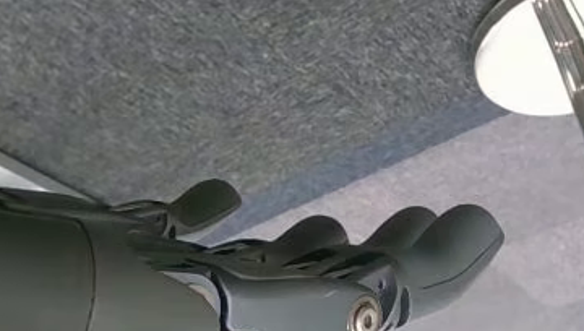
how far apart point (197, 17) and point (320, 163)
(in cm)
39.9 cm
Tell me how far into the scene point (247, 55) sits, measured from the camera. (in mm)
997 mm
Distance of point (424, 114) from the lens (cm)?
113.9 cm
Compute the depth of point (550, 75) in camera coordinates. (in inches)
40.6 in
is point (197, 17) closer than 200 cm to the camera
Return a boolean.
true
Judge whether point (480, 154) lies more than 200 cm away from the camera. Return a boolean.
false
